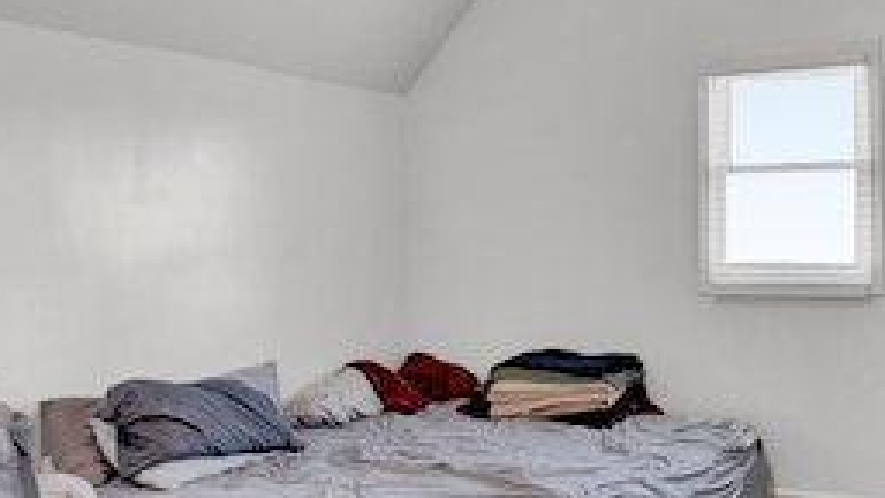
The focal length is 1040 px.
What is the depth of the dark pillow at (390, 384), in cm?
500.8
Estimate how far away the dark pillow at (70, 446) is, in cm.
366.6
